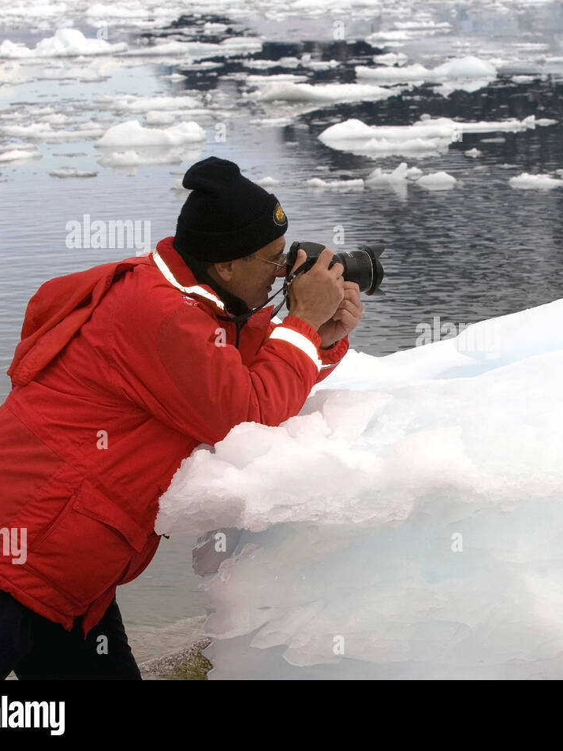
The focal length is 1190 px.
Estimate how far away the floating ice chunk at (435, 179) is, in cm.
914.8
